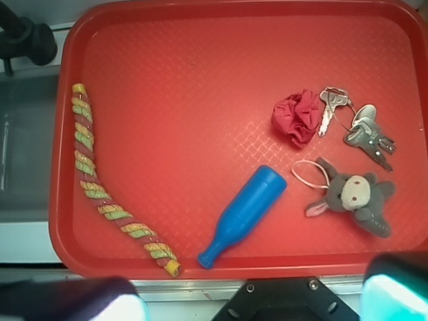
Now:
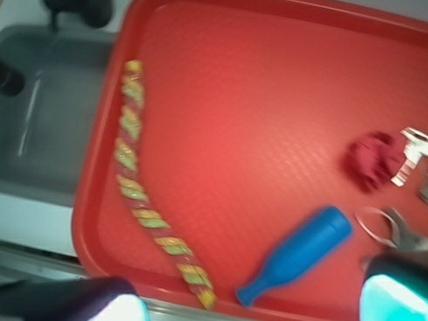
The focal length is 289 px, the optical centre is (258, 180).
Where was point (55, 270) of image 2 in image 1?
[45, 275]
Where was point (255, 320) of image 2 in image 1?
[221, 280]
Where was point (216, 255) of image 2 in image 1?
[177, 231]
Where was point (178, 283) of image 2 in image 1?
[147, 261]
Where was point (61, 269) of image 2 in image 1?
[51, 274]
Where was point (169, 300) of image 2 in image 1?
[142, 277]
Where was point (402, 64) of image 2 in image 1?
[307, 34]
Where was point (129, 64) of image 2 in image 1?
[73, 87]
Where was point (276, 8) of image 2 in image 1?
[188, 13]
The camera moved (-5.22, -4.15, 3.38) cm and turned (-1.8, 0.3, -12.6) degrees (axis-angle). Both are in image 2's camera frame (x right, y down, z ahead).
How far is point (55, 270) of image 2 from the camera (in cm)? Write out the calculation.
In image 1: (45, 275)
Lens distortion: too large to triangulate
Depth ≈ 23.9 cm
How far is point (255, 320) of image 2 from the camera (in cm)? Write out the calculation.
In image 1: (221, 280)
Lens distortion: small
Without the rotation = (221, 280) rotated by (1.8, -0.3, 12.6) degrees = (200, 260)
Shift in y = 260 − 320 = -60 px
Pixels from centre = 260 − 180 = 80 px
Depth = (focal length × move down − pixels from centre × move ahead) ÷ shift = (289 × (-4.15) − 80 × 3.38) ÷ (-60) = (-1199.35 − 270.4) ÷ (-60) = -1469.75 ÷ (-60) = 24.5 cm
